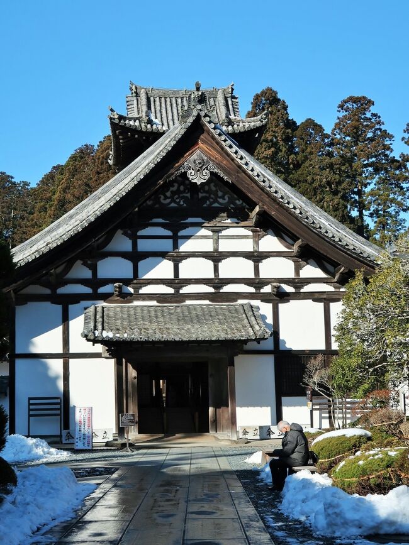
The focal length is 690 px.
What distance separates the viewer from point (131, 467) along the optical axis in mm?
12758

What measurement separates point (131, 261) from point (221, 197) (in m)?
3.04

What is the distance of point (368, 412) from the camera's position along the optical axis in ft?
45.3

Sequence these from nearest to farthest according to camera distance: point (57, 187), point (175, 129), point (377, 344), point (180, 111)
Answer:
point (377, 344), point (175, 129), point (180, 111), point (57, 187)

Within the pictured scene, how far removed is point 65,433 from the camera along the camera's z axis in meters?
17.1

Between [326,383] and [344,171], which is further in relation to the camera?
[344,171]

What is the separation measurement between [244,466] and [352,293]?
4936 millimetres

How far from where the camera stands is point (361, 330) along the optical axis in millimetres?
14547

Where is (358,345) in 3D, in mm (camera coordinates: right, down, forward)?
(3278, 1555, 14625)

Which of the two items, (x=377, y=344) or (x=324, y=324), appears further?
(x=324, y=324)

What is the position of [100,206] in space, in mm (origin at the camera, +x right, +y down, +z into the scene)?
(-2555, -1631, 16938)

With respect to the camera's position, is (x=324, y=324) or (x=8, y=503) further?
(x=324, y=324)

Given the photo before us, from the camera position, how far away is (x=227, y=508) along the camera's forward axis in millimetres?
8727

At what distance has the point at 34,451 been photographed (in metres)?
14.5

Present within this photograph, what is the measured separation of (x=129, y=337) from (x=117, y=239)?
3.33 meters

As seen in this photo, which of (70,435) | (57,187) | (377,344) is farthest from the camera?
(57,187)

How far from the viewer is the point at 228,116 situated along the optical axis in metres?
25.6

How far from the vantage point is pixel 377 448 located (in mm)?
9758

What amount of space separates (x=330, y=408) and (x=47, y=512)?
10796 mm

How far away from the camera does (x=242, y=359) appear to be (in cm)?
1794

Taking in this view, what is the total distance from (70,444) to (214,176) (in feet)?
25.9

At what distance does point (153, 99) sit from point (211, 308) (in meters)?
12.4

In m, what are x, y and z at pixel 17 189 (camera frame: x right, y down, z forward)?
(-18.26, -8.13, 67.19)
